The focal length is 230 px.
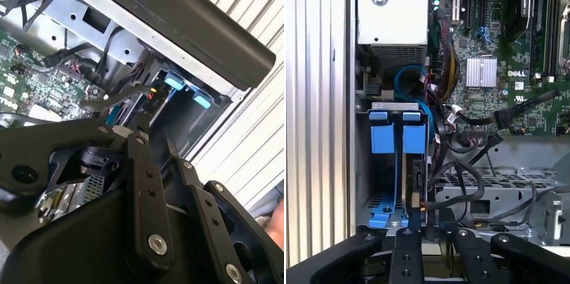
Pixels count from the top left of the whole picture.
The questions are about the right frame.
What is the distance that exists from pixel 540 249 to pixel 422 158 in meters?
0.14

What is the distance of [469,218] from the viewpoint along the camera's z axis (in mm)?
282

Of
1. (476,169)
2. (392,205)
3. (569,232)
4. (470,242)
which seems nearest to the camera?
(470,242)

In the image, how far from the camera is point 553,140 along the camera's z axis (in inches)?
15.00

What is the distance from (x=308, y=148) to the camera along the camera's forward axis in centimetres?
36.7

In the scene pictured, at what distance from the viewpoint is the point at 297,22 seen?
1.164 feet

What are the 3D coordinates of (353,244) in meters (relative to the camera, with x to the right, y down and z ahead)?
(-0.034, 0.046, 0.102)

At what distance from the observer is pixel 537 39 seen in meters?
0.34

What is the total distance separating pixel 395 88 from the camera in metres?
0.28

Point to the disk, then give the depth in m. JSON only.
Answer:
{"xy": [414, 177], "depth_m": 0.229}

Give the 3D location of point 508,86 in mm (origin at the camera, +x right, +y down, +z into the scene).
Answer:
(120, -82, 358)

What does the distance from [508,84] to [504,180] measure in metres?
0.14

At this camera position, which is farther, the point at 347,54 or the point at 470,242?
the point at 347,54

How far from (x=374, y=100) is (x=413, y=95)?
0.05m

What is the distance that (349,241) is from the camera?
104 millimetres

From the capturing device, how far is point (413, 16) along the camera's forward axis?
20.4 centimetres

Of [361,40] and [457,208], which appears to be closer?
[361,40]

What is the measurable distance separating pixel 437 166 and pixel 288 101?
10.44 inches
